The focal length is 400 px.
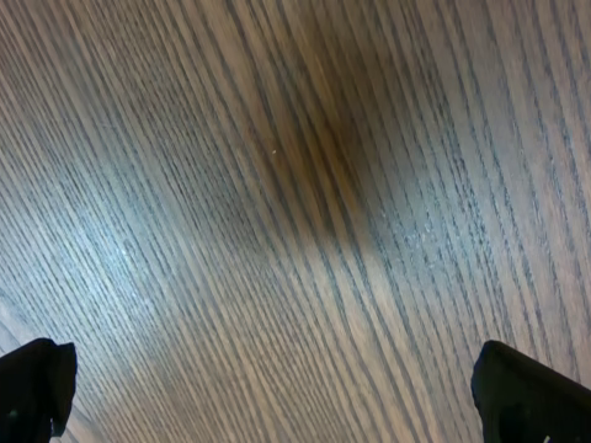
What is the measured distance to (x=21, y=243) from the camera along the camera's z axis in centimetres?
16.6

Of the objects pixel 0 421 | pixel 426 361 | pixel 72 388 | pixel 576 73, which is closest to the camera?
pixel 0 421

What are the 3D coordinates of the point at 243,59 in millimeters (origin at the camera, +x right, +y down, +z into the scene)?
(-19, -58, 143)

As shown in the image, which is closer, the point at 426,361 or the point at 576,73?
the point at 576,73

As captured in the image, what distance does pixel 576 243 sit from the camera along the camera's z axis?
0.534ft

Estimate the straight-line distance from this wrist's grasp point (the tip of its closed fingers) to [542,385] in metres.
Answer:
0.057

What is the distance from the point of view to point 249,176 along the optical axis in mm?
156

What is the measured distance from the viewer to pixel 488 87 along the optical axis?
0.145 m

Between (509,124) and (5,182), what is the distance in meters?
0.199

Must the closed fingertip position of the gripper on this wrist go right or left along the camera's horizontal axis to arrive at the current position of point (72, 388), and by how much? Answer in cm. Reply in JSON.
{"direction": "left", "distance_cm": 4.5}

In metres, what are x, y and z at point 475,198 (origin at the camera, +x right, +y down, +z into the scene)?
(0.068, -0.009, 0.158)

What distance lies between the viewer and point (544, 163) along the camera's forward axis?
6.03 inches

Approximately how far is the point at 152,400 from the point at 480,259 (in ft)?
0.537

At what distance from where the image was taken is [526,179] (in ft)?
0.509

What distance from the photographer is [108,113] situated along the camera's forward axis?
0.149 metres

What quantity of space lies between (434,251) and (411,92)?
62mm

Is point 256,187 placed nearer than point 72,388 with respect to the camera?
No

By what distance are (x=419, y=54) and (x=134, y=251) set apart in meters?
0.134

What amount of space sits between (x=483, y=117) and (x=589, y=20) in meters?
0.042

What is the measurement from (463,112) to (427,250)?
53 millimetres

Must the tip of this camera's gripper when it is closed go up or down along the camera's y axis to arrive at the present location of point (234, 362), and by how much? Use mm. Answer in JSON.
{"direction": "down", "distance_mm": 31}

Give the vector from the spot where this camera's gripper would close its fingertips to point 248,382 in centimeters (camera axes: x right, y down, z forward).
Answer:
(-1.3, 4.2, 9.1)

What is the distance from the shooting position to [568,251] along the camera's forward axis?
0.164m

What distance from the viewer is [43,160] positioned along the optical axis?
0.154 meters

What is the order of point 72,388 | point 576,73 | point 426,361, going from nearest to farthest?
1. point 72,388
2. point 576,73
3. point 426,361

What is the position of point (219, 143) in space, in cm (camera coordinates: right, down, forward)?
(-2.9, -3.0, 15.2)
